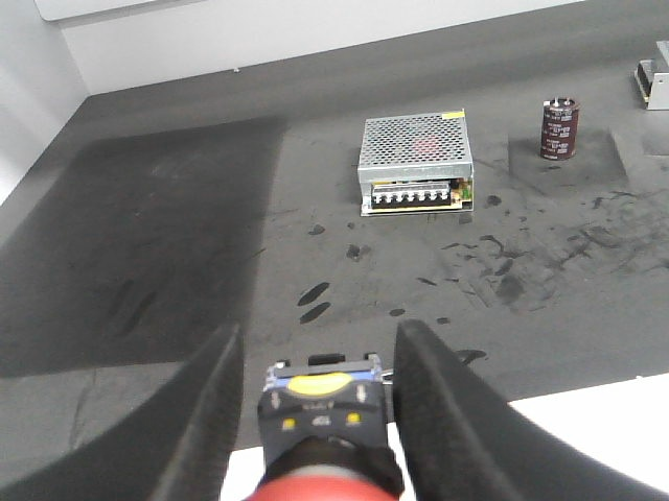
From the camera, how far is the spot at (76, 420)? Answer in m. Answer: Roughly 0.335m.
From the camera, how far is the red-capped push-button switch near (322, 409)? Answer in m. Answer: Roughly 0.103m.
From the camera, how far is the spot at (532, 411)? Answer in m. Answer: Roughly 0.263m.
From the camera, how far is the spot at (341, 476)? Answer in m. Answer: Roughly 0.087m.
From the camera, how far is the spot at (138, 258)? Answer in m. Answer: Roughly 0.472m.
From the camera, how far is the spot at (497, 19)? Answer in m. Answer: Roughly 0.884m.
